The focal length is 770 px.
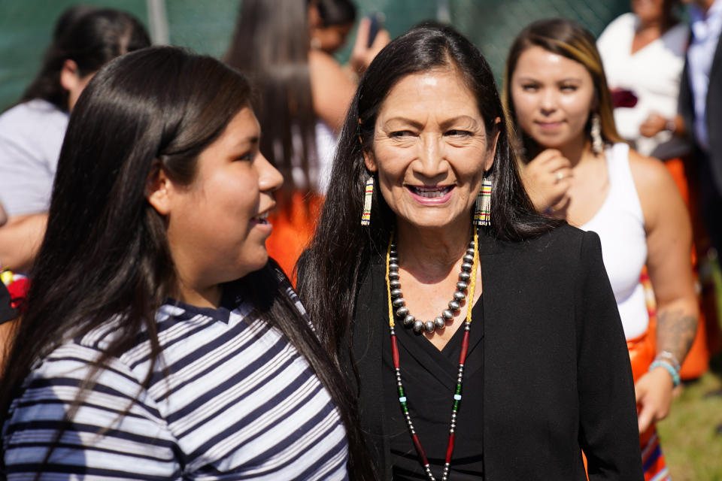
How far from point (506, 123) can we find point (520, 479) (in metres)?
0.97

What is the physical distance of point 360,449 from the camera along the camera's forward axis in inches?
75.0

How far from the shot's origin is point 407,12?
20.7 ft

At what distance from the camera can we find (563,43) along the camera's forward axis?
2.86m

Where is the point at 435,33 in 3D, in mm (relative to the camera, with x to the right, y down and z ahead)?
(207, -574, 2121)

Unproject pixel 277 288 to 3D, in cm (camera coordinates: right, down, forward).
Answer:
(-22, 12, 200)

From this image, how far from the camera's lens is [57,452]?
1415 millimetres

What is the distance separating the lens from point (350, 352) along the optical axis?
2076mm

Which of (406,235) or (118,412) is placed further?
(406,235)

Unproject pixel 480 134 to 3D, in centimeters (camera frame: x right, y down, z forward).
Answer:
(32, -29, 208)

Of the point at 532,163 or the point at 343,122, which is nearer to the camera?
the point at 343,122

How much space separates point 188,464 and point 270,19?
2.51 m

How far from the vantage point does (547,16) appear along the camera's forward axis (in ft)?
19.9

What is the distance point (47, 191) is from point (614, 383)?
7.52 ft

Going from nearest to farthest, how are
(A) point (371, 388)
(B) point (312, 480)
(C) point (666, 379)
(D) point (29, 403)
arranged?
(D) point (29, 403) < (B) point (312, 480) < (A) point (371, 388) < (C) point (666, 379)

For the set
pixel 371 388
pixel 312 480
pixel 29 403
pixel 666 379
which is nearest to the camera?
pixel 29 403

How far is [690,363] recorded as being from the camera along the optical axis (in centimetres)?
489

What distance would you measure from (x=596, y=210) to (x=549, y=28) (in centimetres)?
74

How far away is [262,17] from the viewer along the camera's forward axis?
3.60m

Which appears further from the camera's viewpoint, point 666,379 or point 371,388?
point 666,379

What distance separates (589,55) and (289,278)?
1473 mm

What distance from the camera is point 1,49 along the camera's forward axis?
556 cm

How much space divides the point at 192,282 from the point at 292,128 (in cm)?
185
